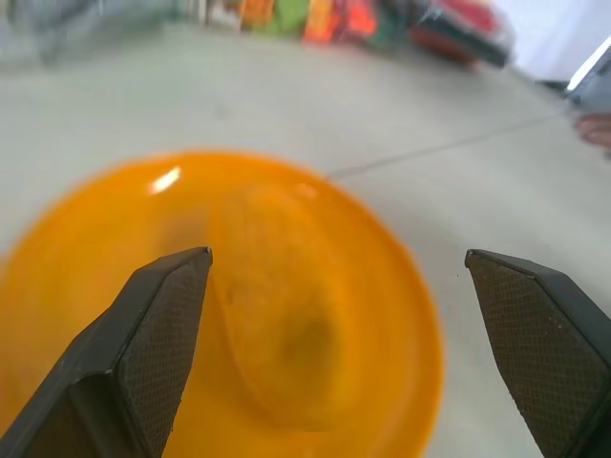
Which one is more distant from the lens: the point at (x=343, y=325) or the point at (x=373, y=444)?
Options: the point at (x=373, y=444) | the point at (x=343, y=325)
the point at (x=343, y=325)

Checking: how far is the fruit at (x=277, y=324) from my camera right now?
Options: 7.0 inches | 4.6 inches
7.0 inches

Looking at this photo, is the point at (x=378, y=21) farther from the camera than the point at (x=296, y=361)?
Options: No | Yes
Yes

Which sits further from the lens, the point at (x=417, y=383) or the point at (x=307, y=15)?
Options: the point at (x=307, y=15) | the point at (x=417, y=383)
the point at (x=307, y=15)

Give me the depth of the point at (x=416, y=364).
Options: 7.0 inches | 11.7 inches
7.0 inches

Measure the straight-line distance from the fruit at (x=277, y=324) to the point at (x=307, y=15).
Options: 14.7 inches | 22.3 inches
14.7 inches

